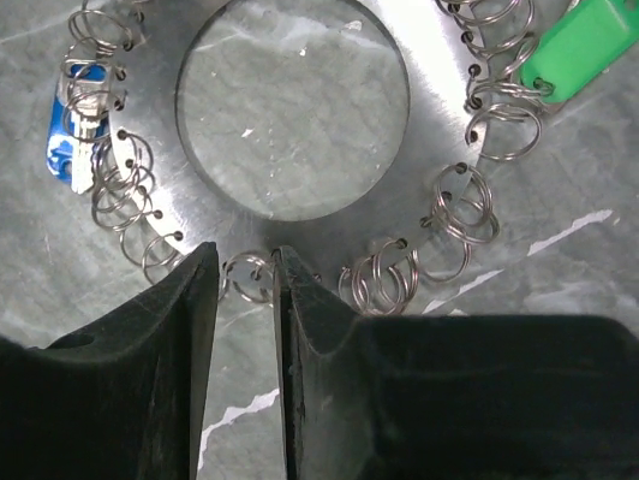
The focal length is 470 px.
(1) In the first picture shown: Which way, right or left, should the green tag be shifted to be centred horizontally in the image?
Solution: Left
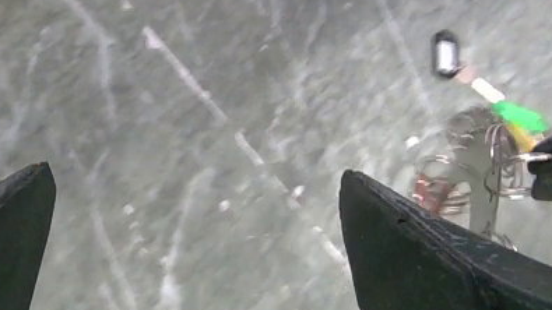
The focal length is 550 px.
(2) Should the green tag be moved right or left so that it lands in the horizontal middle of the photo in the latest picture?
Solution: Left
